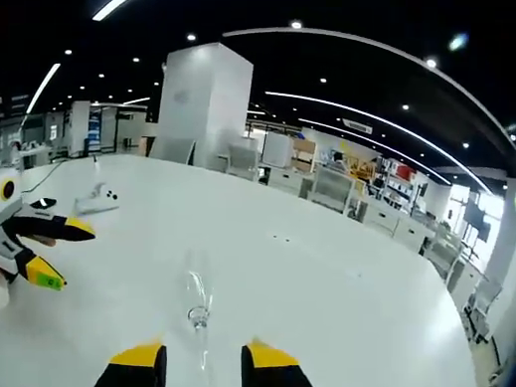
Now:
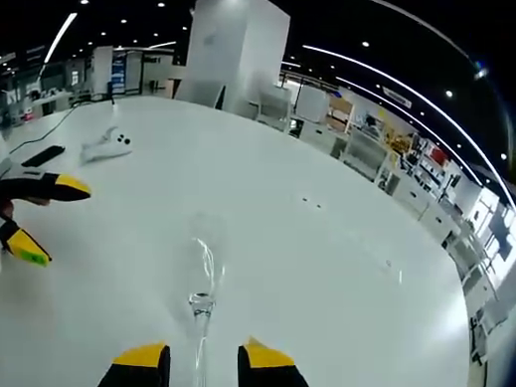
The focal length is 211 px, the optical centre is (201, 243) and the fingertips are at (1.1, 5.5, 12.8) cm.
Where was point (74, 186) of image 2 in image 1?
[81, 228]
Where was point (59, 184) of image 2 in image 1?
[68, 225]
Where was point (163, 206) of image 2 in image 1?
[153, 249]
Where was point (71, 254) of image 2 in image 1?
[75, 287]
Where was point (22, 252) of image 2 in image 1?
[39, 275]
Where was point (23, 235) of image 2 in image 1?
[40, 260]
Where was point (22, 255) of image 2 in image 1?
[38, 279]
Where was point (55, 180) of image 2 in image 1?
[64, 221]
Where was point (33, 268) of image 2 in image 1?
[42, 295]
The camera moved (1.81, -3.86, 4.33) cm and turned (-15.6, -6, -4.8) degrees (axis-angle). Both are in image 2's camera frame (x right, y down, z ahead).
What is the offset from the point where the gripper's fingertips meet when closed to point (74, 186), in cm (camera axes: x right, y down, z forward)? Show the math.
Match in image 1: (81, 228)
Lens distortion: too large to triangulate
Estimated depth ≈ 20.8 cm
Right of the camera ≈ -14.9 cm
Down from the camera ≈ -6.7 cm
From the fingertips = (right, down, depth) - fingertips = (-14.9, -6.7, 20.8) - (1.1, 5.5, 12.8) = (-16.0, -12.2, 8.0) cm
Between the fingers? no
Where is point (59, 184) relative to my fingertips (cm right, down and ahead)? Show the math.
Match in image 1: (68, 225)
Lens distortion: too large to triangulate
Estimated depth ≈ 20.0 cm
Right of the camera ≈ -16.8 cm
Down from the camera ≈ -7.0 cm
From the fingertips = (right, down, depth) - fingertips = (-16.8, -7.0, 20.0) - (1.1, 5.5, 12.8) = (-17.9, -12.5, 7.2) cm
Between the fingers? no
